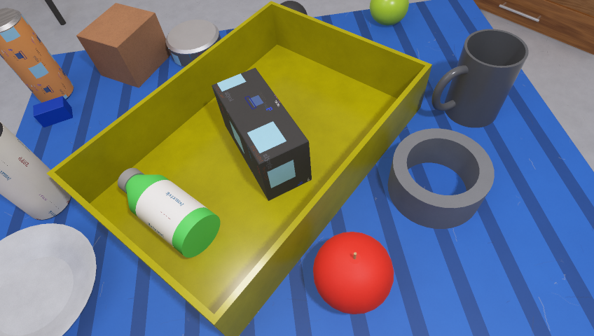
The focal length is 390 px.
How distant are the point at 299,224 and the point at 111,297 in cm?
22.2

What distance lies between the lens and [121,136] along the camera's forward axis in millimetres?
471

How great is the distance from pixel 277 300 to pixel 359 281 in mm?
104

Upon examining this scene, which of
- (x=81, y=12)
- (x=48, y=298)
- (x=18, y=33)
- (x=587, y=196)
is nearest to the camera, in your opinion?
(x=48, y=298)

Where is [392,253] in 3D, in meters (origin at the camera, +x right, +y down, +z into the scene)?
(0.103, 0.092, 0.420)

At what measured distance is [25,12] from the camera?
2.02m

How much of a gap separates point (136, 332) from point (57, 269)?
124 millimetres

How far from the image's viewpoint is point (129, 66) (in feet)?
1.87

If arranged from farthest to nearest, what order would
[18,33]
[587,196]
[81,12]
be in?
[81,12]
[18,33]
[587,196]

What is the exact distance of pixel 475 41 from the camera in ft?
1.56

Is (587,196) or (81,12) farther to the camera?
(81,12)

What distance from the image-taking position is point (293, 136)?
0.42 meters

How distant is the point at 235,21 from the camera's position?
1842 millimetres

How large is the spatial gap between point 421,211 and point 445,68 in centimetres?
26.8

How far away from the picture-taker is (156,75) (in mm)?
615

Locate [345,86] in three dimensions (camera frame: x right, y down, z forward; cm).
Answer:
(7.1, -11.9, 56.6)

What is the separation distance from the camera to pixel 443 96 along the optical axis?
54.5 cm

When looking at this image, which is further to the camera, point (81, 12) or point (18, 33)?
point (81, 12)

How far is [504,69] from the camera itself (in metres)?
0.43

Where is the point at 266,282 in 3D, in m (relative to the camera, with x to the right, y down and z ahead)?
(-0.029, 0.110, 0.371)

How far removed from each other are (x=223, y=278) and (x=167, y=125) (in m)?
0.23

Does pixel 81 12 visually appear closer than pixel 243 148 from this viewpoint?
No

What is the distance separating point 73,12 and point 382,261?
222.6 centimetres
